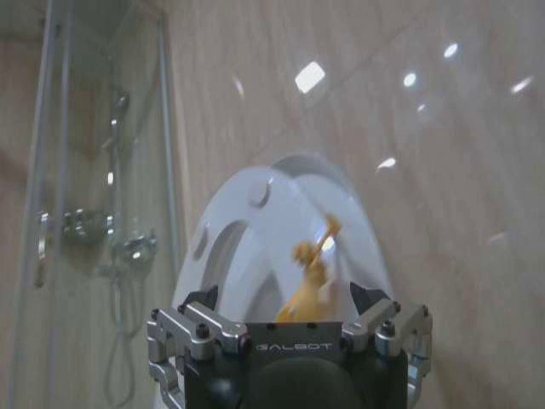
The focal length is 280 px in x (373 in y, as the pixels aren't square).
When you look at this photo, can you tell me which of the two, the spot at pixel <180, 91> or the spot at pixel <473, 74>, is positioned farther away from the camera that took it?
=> spot at pixel <180, 91>
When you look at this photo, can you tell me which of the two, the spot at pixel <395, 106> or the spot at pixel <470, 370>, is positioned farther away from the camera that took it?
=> spot at pixel <395, 106>
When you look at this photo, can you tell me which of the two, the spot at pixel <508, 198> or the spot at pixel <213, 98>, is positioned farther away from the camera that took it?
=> spot at pixel <213, 98>
